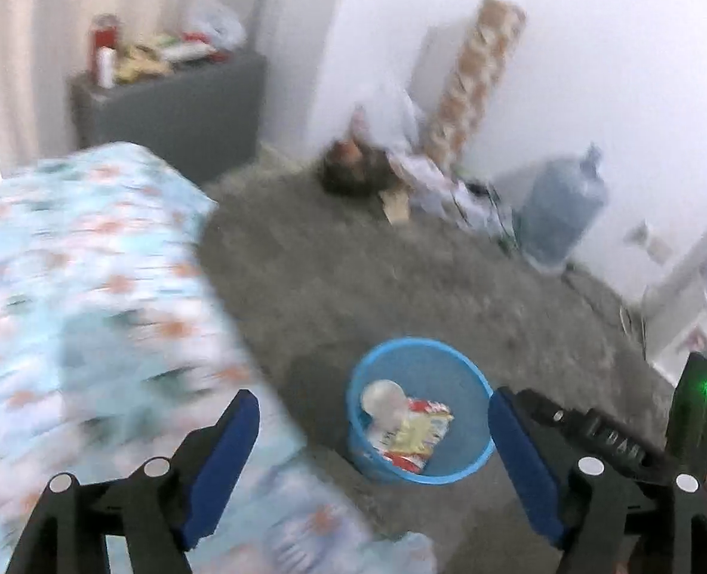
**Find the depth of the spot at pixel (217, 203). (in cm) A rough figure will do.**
107 centimeters

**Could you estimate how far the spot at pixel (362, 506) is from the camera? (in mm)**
613 millimeters

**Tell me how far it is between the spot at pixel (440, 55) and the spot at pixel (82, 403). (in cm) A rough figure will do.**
159 centimeters

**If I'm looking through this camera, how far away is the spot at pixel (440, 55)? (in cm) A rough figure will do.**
127 centimeters

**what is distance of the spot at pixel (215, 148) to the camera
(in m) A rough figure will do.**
1.05 meters

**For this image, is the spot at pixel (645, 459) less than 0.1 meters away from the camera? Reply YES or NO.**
NO

